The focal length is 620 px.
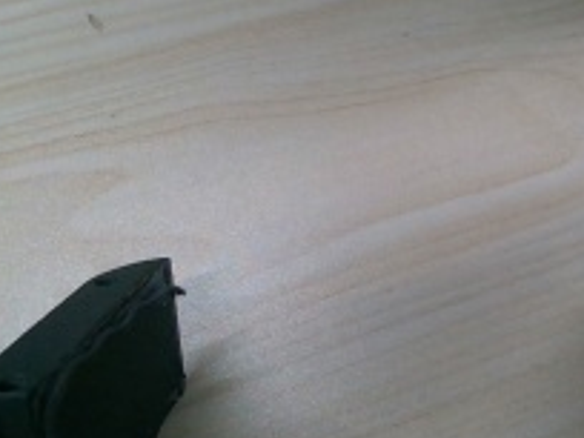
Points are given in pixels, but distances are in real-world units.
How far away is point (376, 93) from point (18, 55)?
8.4 centimetres

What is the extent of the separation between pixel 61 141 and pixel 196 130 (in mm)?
29

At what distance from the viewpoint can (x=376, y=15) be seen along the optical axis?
6.04 inches

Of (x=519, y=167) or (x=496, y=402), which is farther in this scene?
(x=519, y=167)

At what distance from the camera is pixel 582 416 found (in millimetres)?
98

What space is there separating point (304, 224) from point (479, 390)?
4.6 cm

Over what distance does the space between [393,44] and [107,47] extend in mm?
67

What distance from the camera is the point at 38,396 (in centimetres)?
6.5

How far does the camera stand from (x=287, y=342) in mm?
111

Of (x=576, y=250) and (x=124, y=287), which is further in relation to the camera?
(x=576, y=250)

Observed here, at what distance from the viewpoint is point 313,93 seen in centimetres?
14.2

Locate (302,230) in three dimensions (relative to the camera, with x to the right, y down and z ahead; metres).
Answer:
(0.002, 0.002, 0.123)

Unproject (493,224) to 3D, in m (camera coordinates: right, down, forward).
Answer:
(0.040, 0.001, 0.119)

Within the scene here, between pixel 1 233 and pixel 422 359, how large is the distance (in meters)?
0.086

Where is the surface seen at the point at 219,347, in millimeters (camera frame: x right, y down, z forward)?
(-13, 23, 113)

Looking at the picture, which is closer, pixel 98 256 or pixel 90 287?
pixel 90 287

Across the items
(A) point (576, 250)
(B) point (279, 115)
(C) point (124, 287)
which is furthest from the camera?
(B) point (279, 115)

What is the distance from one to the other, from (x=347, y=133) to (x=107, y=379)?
0.078m

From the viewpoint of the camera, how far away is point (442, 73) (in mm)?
142

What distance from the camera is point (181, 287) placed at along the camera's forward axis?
0.394ft

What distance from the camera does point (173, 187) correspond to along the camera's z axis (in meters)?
0.132

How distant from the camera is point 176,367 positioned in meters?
0.103

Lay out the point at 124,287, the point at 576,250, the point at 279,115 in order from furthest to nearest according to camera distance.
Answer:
the point at 279,115 > the point at 576,250 > the point at 124,287
